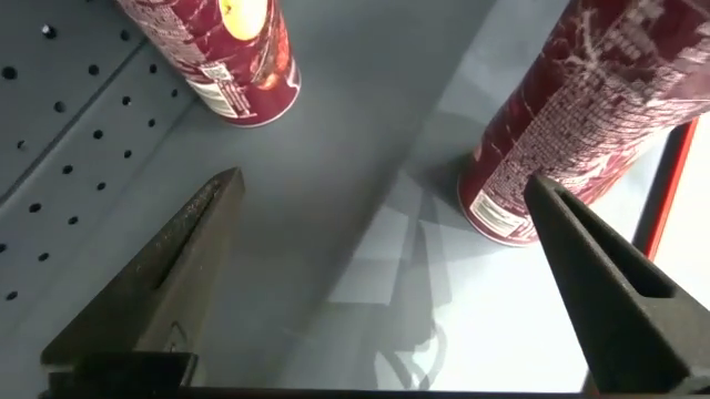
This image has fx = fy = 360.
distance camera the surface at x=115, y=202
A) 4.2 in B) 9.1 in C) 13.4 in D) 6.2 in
B
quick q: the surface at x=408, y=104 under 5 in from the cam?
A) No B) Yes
A
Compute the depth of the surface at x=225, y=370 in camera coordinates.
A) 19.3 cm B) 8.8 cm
A
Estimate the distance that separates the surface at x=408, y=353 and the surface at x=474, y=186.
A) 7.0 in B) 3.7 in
B
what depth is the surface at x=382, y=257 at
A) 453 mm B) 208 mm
B
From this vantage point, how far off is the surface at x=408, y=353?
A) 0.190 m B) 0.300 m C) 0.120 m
A
